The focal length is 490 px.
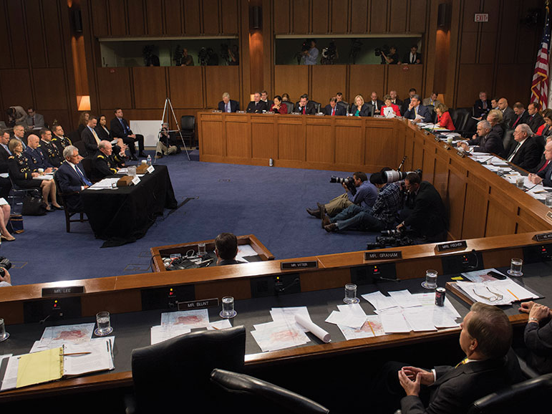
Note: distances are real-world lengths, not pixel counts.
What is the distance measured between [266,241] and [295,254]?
1.94 feet

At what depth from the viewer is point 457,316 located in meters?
2.80

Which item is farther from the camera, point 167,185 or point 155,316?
point 167,185

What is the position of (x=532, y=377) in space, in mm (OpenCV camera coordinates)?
(1356, 900, 2527)

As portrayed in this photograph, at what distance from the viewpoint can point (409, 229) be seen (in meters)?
6.32

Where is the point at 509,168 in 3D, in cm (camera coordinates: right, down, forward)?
(281, -46, 575)

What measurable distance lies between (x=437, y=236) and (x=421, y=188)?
61cm

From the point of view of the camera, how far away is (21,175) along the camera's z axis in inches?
293

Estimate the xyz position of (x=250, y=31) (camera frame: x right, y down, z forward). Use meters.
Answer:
(-0.68, -4.67, 13.00)

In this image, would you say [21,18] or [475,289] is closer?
[475,289]

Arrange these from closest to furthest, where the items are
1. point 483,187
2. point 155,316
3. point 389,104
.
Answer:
point 155,316 < point 483,187 < point 389,104

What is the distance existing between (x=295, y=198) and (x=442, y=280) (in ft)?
15.5

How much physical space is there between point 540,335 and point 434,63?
11.2 m

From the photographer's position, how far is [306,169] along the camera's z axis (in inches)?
400

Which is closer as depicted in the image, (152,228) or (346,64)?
(152,228)

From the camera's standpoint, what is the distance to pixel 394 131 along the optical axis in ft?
31.0

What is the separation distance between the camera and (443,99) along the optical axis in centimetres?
1262

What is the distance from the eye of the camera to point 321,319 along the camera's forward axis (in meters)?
2.80

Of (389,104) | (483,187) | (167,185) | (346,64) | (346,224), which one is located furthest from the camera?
(346,64)

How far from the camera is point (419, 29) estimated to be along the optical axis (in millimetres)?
12377

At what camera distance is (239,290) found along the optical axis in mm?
3043

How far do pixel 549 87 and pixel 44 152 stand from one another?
35.4 ft

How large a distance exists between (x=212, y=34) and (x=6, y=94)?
20.5 feet
